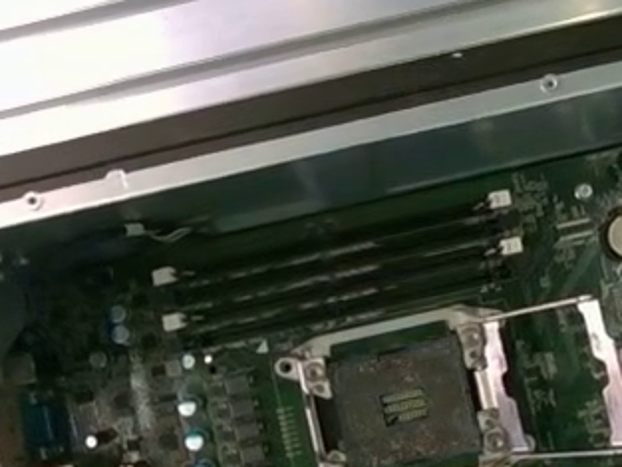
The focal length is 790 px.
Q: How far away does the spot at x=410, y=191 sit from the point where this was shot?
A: Close to 0.349 metres.
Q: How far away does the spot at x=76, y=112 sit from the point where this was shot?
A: Close to 0.392 metres.
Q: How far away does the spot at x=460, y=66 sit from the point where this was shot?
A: Close to 0.202 metres.
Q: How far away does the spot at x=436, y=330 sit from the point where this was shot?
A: Close to 0.340 metres.
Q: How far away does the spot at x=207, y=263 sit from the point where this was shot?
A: Close to 0.355 metres.
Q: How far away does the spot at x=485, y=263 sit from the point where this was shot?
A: Close to 0.341 metres.
